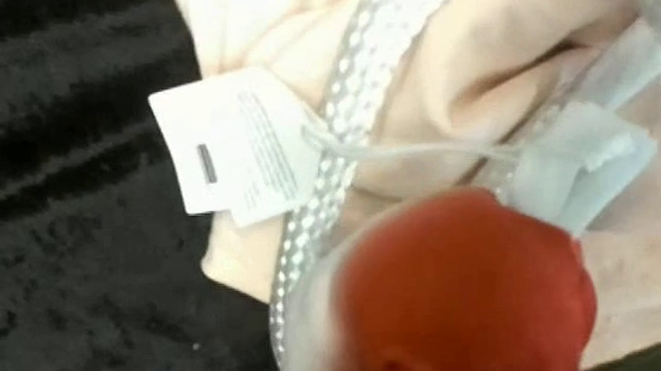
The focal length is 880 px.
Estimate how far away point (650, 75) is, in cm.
17.9
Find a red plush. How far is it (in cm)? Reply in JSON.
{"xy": [472, 315], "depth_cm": 13.6}
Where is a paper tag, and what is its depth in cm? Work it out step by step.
Pixel: (238, 153)
Endpoints: (224, 74), (272, 218)
Span in the image = √((272 - 224)² + (218 - 74)²) = 152 px
Actual span ≈ 3.7 cm
Distance from the camera = focal length · actual span / span in the image = 880 · 3.7 / 152 = 21.4 cm
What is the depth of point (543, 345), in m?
0.14
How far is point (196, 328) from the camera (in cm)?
28.3
